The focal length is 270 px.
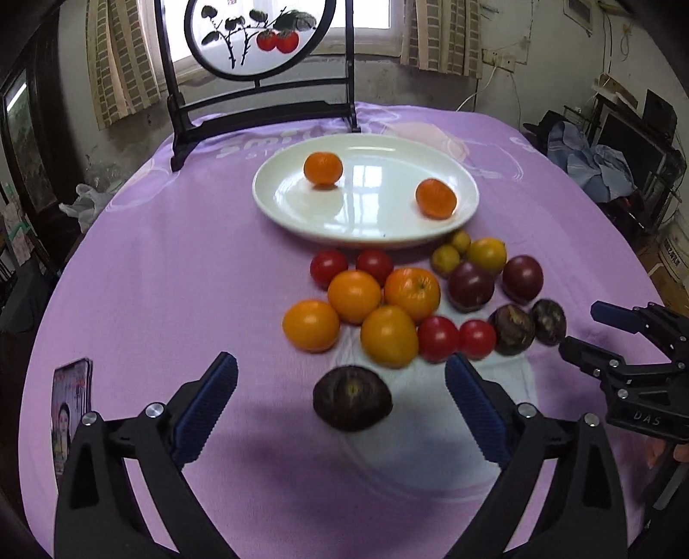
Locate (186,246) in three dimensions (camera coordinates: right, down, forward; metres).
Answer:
(-0.167, -0.040, 0.251)

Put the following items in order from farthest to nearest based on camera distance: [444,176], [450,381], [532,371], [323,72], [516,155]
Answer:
[323,72], [516,155], [444,176], [532,371], [450,381]

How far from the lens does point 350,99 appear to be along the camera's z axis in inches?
15.48

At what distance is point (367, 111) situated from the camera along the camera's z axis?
0.503 meters

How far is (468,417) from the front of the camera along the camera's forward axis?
0.082 meters

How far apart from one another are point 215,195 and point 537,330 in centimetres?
38.4

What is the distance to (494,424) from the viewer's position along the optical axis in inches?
2.51

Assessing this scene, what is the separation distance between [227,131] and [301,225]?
38.1 centimetres

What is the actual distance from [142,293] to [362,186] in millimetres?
273

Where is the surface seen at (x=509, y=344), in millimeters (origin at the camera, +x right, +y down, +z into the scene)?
(123, 45, 161)

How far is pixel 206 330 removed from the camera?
0.191 meters

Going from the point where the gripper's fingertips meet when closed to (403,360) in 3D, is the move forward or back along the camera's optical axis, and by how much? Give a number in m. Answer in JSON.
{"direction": "forward", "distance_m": 0.028}

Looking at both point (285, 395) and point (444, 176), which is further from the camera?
point (444, 176)

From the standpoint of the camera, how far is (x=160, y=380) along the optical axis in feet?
0.529

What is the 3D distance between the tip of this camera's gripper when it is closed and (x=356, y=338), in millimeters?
59

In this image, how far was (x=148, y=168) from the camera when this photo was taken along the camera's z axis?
1.272 feet

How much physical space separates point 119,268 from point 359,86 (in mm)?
1068

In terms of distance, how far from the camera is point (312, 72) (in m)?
0.799

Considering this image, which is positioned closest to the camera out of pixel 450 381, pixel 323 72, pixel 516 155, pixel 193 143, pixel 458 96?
pixel 450 381

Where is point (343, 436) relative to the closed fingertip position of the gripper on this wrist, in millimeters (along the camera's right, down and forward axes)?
(3, 60, 13)

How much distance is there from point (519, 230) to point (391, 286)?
0.208 metres

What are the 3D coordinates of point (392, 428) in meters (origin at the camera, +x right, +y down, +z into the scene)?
(0.032, 0.091, 0.146)

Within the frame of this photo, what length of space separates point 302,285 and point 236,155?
297mm

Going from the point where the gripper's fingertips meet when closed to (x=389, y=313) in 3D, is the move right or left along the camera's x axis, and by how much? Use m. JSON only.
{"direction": "right", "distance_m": 0.031}

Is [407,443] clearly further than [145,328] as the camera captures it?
No

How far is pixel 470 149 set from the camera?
1.253 feet

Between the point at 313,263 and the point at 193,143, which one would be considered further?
the point at 193,143
